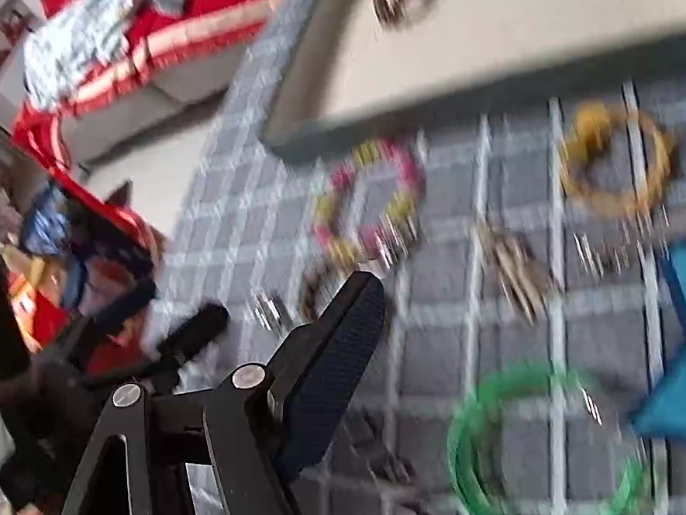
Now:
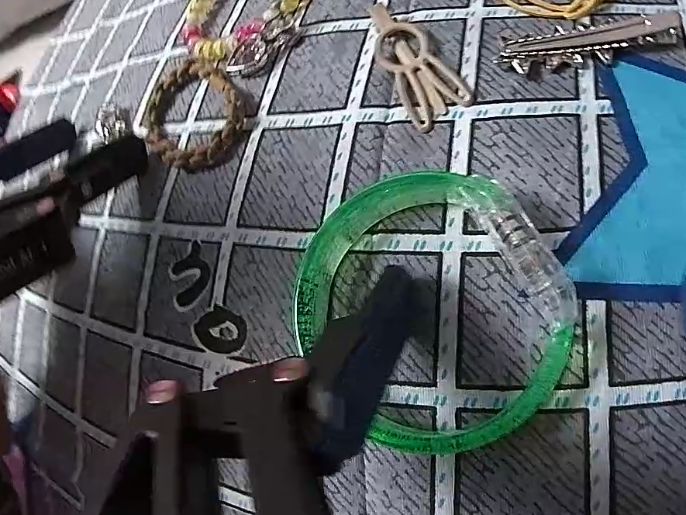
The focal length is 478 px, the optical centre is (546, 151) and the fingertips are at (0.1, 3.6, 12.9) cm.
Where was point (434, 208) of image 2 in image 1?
[542, 390]
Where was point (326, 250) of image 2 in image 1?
[469, 425]
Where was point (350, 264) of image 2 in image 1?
[487, 432]
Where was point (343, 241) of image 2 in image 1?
[479, 417]
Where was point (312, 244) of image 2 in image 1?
[458, 422]
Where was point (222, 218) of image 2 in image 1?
[384, 395]
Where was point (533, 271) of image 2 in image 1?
[613, 432]
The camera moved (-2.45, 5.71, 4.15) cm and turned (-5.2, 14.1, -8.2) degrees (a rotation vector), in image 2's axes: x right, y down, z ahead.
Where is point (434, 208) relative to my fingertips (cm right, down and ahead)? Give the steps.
Match in image 1: (542, 390)
Lens distortion: too large to triangulate
Depth ≈ 13.6 cm
Right of the camera = (x − centre x) × depth ÷ focal length = (434 − 546) × 13.6 ÷ 478 = -3.2 cm
Down from the camera = (y − centre y) × depth ÷ focal length = (208 − 151) × 13.6 ÷ 478 = 1.6 cm
Offset = (right, down, depth) − fingertips = (-3.2, 1.6, 13.6) − (0.1, 3.6, 12.9) = (-3.3, -2.0, 0.7) cm
If I closed now, would that point be between the fingertips? maybe
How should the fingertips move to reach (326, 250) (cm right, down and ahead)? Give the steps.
Match in image 1: (469, 425)
Lens distortion: too large to triangulate
Depth ≈ 12.1 cm
Right of the camera ≈ -6.1 cm
Down from the camera ≈ 2.7 cm
Offset = (right, down, depth) − fingertips = (-6.1, 2.7, 12.1) − (0.1, 3.6, 12.9) = (-6.2, -0.9, -0.8) cm
If I closed now, would that point be between the fingertips? no
